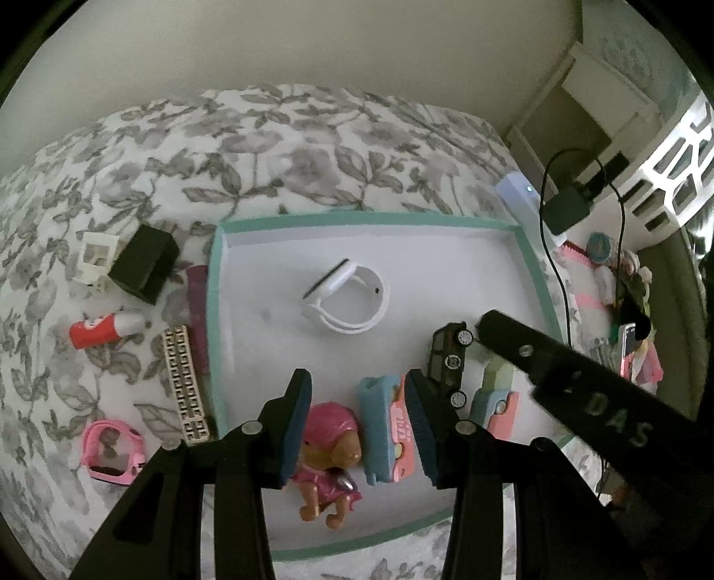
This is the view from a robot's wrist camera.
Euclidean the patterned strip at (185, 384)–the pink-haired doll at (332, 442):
10.2 centimeters
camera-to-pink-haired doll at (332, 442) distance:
13.6 centimeters
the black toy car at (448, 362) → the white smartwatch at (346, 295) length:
8.9 centimeters
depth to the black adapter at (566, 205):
23.4 centimeters
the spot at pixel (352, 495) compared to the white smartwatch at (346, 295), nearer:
the spot at pixel (352, 495)
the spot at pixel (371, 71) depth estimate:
32.1 centimeters
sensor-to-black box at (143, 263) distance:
15.3 centimeters
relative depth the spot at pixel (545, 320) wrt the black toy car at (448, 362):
5.7 centimeters
